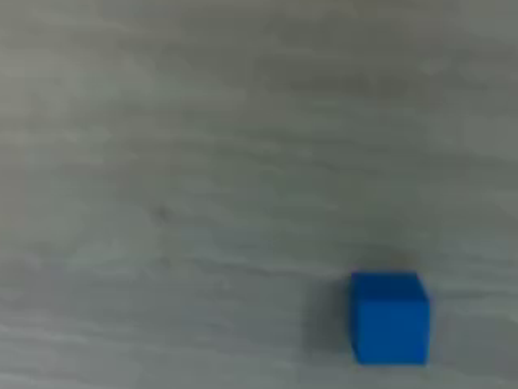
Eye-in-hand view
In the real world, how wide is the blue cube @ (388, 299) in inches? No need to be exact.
1 inch
